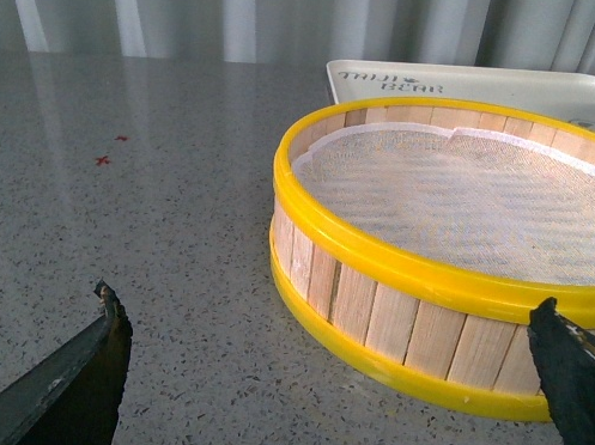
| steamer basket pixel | [380, 311] |
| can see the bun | No |
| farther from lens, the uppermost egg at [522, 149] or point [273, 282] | No uppermost egg in this image |
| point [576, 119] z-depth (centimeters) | 57 |
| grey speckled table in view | Yes |
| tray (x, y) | [474, 84] |
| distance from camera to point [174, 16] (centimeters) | 67 |
